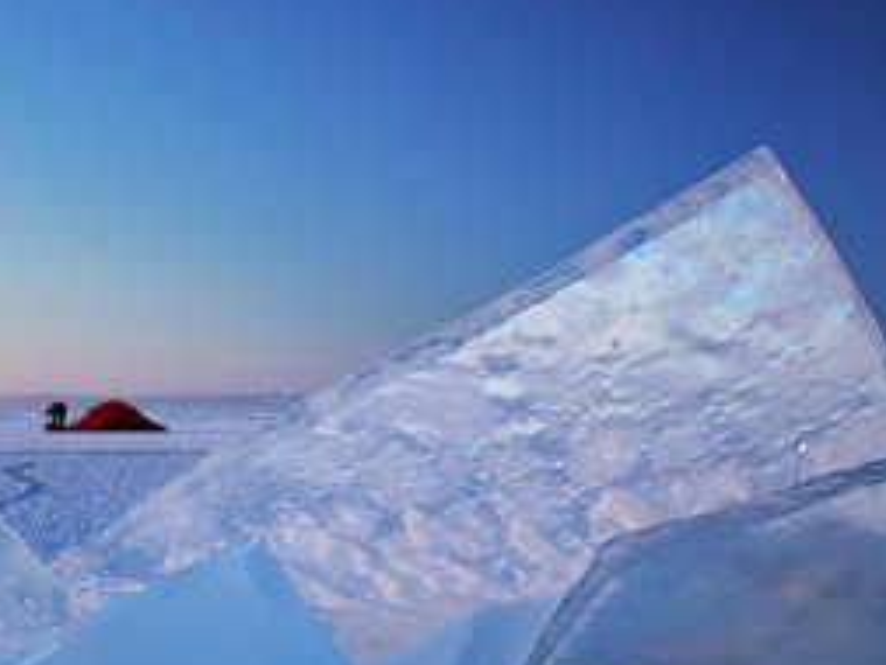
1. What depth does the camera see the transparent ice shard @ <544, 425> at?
2.7 m
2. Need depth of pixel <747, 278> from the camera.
2.7 m
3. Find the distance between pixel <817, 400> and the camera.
2.7 m
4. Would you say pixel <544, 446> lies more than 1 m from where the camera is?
yes
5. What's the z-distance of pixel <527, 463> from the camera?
2.7 m
